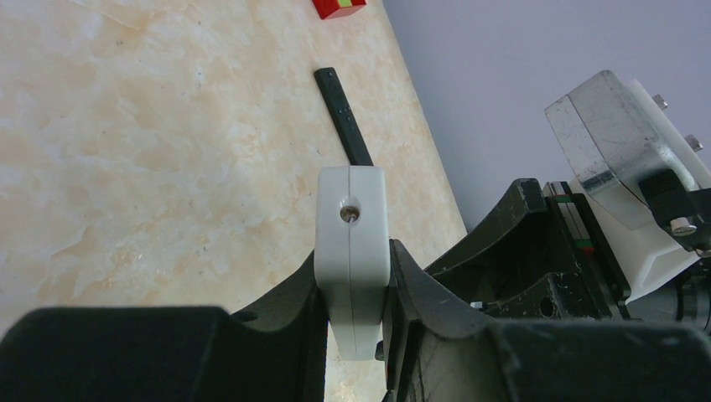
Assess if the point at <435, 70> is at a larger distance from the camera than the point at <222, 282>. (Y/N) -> Y
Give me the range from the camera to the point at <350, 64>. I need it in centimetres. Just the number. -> 55.4
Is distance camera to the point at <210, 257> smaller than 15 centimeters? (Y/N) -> N
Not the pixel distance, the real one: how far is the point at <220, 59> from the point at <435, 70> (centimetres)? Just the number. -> 52.0
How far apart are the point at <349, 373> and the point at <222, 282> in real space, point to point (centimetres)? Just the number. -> 18.7
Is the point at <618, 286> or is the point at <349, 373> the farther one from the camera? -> point at <349, 373>
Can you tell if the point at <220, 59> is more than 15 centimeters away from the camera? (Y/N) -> Y
